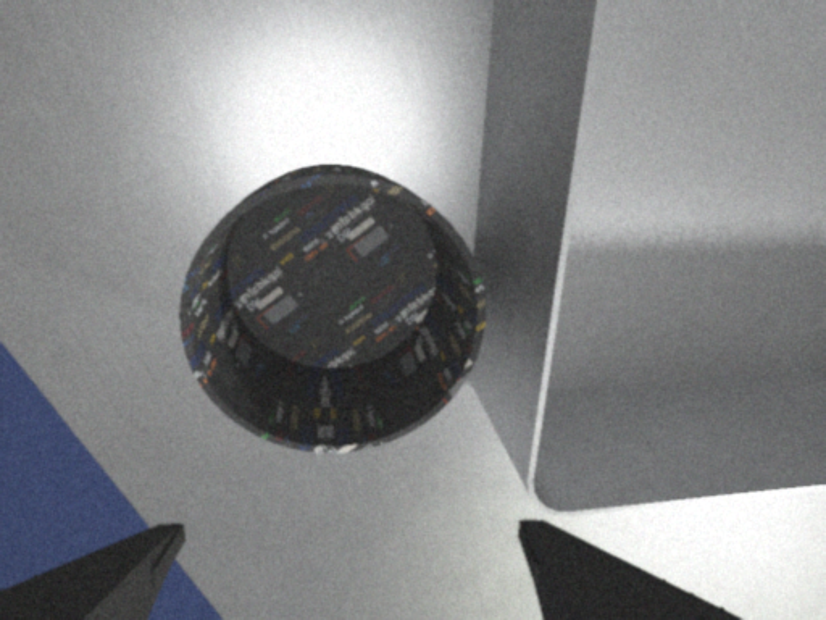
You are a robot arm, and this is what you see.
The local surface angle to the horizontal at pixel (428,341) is 86°.
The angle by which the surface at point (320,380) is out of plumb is 5°.
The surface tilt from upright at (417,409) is 2°.
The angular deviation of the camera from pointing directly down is 24°.
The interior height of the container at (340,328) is 6 centimeters.
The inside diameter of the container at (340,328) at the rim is 11 centimeters.
